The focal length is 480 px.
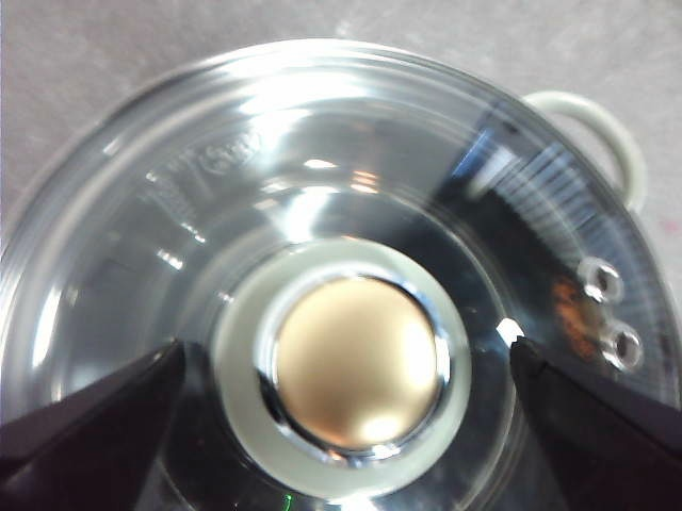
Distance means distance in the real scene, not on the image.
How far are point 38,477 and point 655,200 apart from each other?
1.294 feet

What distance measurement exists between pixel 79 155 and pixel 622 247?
209 millimetres

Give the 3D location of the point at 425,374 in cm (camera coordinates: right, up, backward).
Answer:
(1.9, -2.9, -11.8)

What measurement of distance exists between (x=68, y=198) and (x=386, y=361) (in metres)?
0.14

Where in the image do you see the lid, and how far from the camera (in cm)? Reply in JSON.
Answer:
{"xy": [214, 213], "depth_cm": 19.2}

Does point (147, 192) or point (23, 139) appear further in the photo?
point (23, 139)

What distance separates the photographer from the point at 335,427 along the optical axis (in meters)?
0.11

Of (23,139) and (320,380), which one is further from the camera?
(23,139)

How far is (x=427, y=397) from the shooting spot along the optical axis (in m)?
0.12

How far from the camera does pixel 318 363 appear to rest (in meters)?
0.12

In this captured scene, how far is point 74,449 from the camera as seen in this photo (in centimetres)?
8.5

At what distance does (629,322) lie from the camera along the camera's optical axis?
18.5 cm

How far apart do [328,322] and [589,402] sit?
0.06 m

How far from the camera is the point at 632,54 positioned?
0.38m

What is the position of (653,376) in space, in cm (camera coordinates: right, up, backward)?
(11.2, -4.4, -17.8)

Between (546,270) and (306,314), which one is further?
(546,270)

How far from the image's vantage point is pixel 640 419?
0.281ft

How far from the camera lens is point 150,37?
1.147 ft
